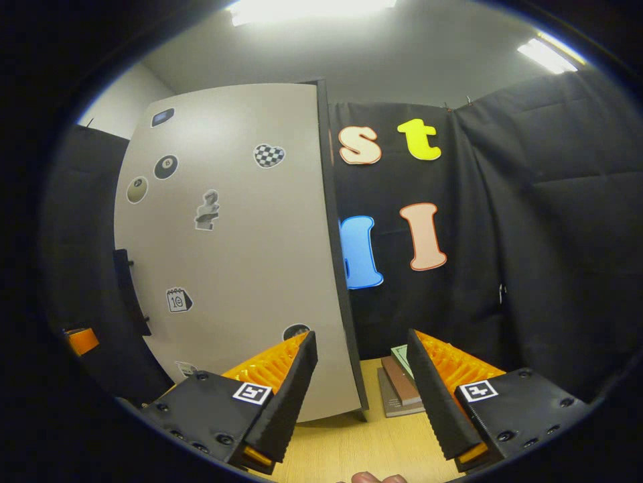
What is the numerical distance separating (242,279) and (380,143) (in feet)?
3.109

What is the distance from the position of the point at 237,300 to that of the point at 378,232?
0.720m

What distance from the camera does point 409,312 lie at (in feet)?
2.833

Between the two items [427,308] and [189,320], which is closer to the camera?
[189,320]

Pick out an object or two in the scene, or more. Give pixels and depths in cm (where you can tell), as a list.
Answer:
- checkered heart sticker [268, 154]: 33.1 cm
- table [359, 447]
- cabinet door [244, 268]: 34.2 cm

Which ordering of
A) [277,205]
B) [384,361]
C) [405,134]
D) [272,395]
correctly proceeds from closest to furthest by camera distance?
[272,395] → [277,205] → [384,361] → [405,134]

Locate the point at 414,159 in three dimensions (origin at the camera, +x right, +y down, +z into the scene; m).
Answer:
(0.430, -0.450, 0.890)

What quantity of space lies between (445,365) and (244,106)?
510 millimetres

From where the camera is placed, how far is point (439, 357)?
9.1 cm

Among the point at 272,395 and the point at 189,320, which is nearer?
the point at 272,395

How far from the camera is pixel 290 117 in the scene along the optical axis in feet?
1.076

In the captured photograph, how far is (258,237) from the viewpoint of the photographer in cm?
33.7

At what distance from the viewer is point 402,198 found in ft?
2.963

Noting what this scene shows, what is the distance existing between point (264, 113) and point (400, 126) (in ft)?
2.795

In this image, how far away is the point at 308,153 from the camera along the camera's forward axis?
33.3cm

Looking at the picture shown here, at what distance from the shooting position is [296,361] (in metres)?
0.102

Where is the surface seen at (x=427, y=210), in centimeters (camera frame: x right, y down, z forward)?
(46.2, -16.0, 85.2)

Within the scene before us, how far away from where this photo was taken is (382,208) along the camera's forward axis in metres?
0.924
